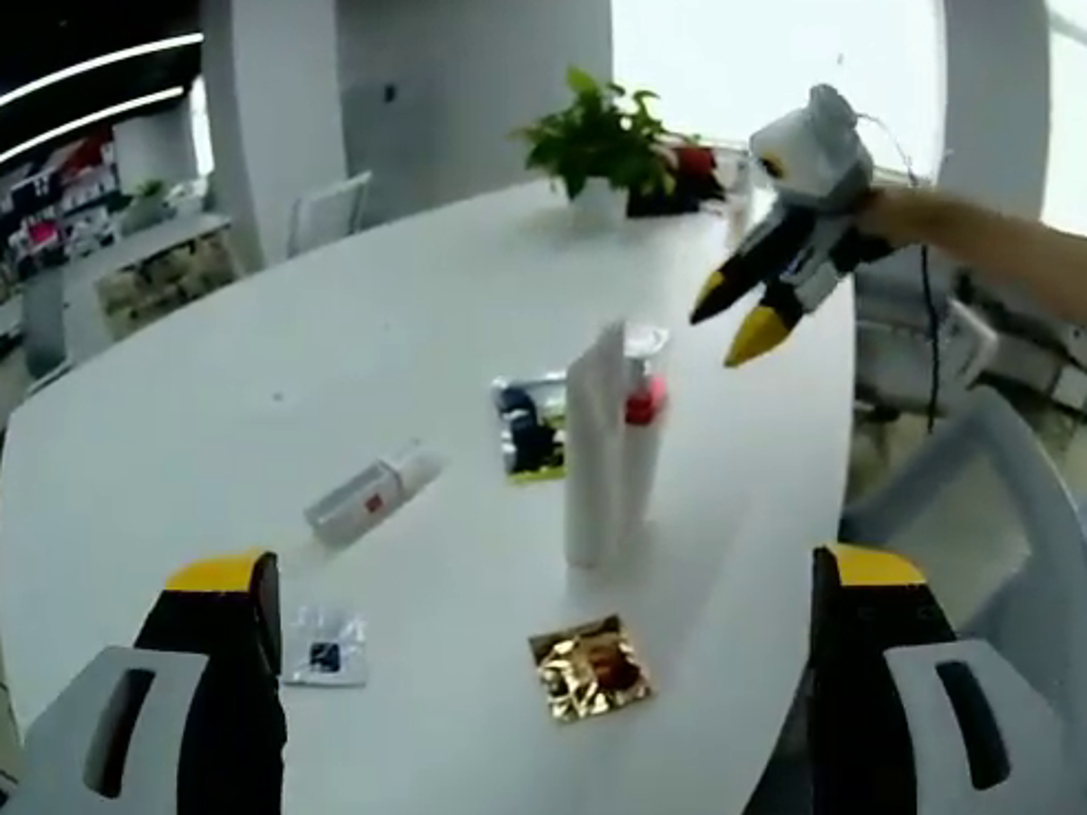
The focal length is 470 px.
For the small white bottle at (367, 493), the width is 4.3 cm.
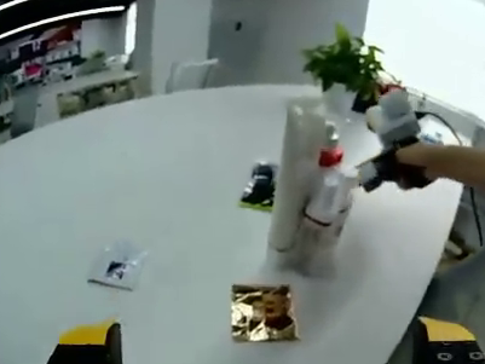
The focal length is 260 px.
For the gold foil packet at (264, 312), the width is 6.1 cm.
